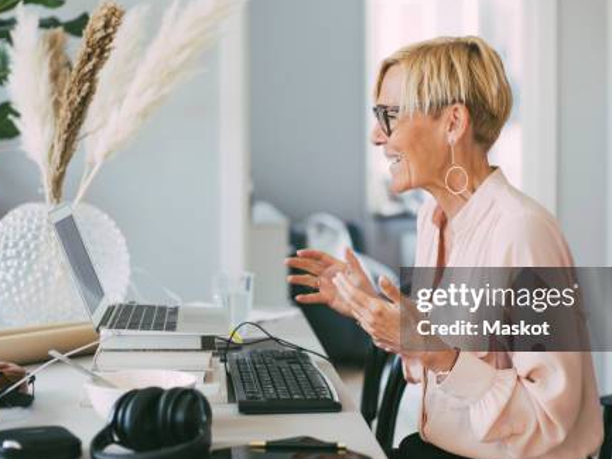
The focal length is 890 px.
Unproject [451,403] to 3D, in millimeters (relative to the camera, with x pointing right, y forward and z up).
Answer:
(251, 1531, -300)

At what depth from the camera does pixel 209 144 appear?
2.78 metres

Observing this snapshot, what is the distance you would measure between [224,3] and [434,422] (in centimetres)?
137

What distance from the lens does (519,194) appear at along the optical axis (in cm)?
153

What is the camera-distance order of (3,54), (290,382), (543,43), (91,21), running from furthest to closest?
(543,43)
(3,54)
(91,21)
(290,382)

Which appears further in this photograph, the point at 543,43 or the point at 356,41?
the point at 356,41

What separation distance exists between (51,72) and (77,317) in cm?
70

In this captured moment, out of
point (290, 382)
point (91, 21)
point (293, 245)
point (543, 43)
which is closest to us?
point (290, 382)

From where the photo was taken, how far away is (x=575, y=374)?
129cm

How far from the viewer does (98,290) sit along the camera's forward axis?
1.87 meters

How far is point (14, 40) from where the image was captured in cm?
227

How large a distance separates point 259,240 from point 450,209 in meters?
2.50

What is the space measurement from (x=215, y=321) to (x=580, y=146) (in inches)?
70.9

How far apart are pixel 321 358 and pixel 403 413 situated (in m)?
1.66

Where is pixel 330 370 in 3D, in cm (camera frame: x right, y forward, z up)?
(5, 169, -27)

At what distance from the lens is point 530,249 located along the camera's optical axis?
139 centimetres

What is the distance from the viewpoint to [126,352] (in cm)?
160

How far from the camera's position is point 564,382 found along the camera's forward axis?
128cm

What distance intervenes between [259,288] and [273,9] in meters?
2.75

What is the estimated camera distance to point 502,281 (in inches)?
56.3

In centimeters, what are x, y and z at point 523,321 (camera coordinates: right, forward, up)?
(35, 141, -15)

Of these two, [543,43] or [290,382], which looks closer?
[290,382]

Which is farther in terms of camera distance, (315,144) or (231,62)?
(315,144)
